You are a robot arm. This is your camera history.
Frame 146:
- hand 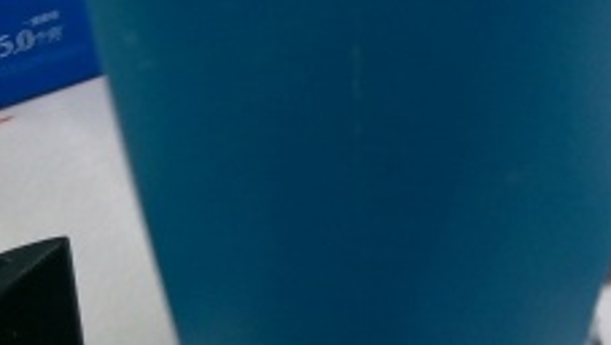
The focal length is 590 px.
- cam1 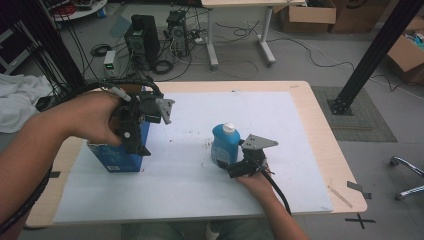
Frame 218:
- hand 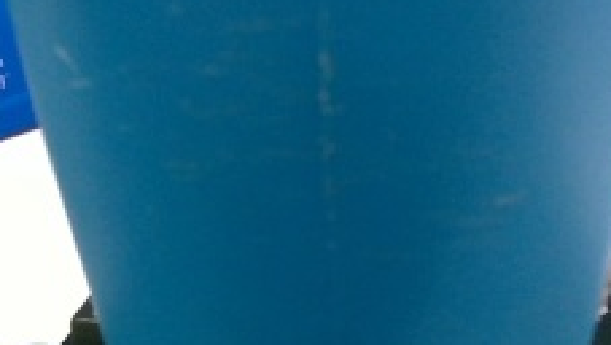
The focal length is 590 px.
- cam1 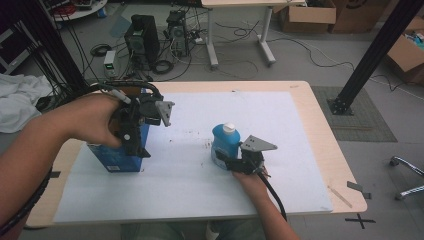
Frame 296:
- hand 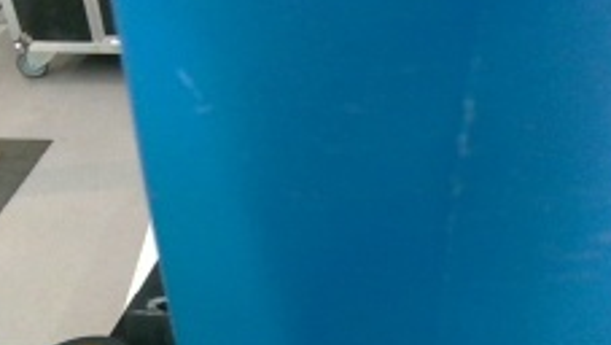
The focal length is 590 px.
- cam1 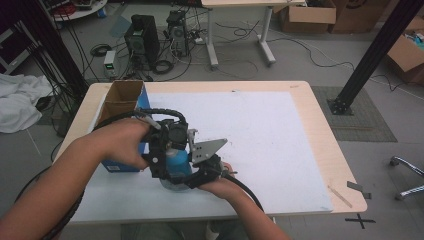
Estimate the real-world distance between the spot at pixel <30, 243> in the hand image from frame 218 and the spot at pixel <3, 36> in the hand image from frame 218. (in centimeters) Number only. 12
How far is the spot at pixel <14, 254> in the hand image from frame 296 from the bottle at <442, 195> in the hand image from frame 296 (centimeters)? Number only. 142
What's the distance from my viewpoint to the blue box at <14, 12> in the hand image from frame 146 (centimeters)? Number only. 29
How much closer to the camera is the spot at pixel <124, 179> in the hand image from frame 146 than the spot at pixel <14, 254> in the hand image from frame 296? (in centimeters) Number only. 104
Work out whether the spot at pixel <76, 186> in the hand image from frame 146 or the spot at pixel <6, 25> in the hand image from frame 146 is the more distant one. spot at pixel <6, 25> in the hand image from frame 146
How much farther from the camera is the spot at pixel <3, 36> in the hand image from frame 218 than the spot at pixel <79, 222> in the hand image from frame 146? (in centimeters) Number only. 7
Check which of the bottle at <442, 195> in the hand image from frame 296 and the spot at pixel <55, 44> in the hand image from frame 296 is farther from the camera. spot at pixel <55, 44> in the hand image from frame 296
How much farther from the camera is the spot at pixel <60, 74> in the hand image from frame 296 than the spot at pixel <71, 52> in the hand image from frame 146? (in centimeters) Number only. 177
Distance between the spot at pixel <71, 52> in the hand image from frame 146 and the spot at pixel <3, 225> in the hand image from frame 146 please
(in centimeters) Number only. 12
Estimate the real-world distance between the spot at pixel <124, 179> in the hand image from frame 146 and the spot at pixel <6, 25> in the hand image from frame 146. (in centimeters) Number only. 11
